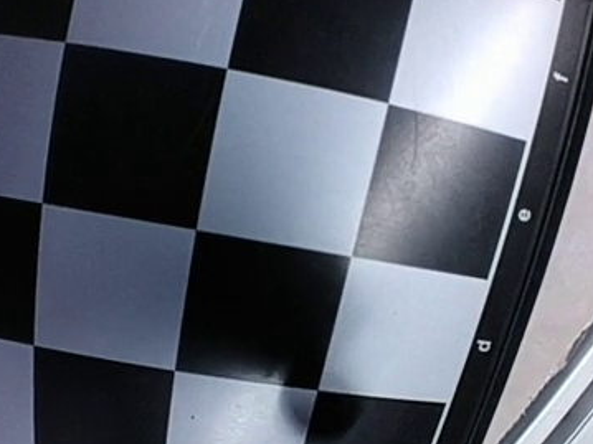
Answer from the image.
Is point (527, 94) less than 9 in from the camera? yep
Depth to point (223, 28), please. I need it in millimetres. Its depth is about 104 mm.
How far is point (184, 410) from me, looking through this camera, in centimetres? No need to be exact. It's 12 cm away.
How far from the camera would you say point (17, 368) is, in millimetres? That's 116 mm.
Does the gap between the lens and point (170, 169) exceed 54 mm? yep
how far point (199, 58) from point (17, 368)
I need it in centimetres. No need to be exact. approx 8 cm
